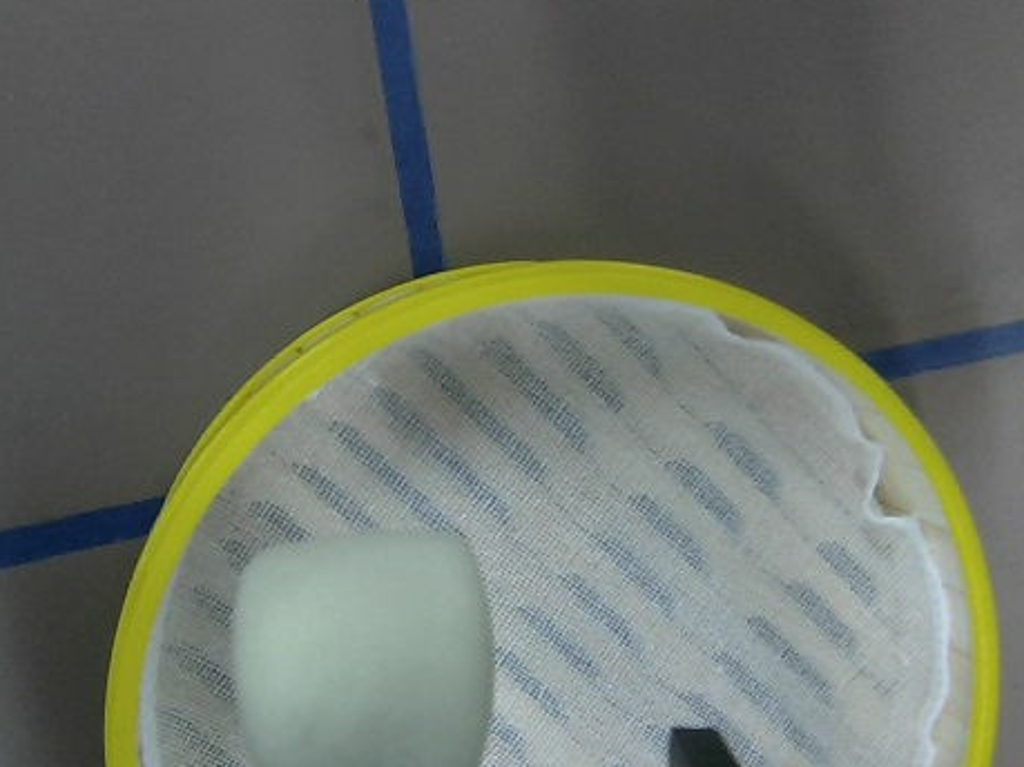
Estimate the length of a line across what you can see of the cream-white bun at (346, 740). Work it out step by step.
True span ≈ 3.4 cm
Edges: (246, 740), (485, 740)
Span in the image = 485 - 246 = 239 px
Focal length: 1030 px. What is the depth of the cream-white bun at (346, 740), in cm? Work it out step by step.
Distance = focal length × true span / span in the image = 1030 × 3.4 / 239 = 14.7 cm
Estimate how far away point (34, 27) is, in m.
0.266
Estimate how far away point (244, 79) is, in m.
0.276
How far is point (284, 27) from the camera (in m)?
0.276
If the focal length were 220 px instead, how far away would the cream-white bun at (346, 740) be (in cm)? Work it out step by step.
Distance = focal length × true span / span in the image = 220 × 3.4 / 239 = 3.1 cm
